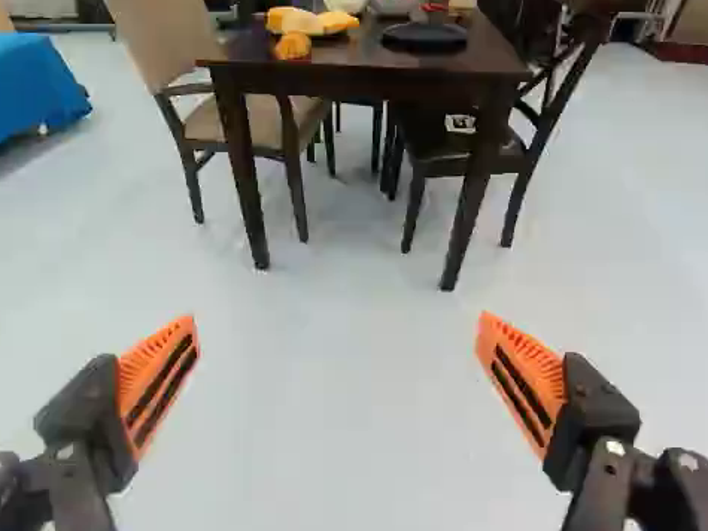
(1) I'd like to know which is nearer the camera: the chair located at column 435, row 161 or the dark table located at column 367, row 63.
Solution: The dark table
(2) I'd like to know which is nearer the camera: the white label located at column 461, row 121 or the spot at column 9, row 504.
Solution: The spot at column 9, row 504
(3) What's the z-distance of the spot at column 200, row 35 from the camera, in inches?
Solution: 48.8 inches
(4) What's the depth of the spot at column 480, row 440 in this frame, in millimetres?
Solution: 954 millimetres
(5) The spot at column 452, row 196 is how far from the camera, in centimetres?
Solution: 170.0 centimetres
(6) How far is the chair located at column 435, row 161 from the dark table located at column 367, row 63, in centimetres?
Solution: 36.5 centimetres
